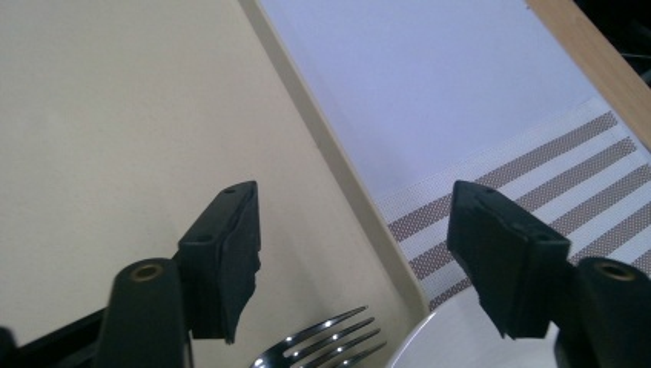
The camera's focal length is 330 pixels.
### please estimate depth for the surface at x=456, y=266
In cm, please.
18.4 cm

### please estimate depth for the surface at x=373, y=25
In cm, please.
24.2 cm

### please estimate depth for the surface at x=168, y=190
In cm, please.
16.6 cm

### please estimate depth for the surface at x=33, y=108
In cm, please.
16.7 cm

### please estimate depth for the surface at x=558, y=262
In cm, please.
6.8 cm

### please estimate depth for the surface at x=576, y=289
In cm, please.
6.3 cm

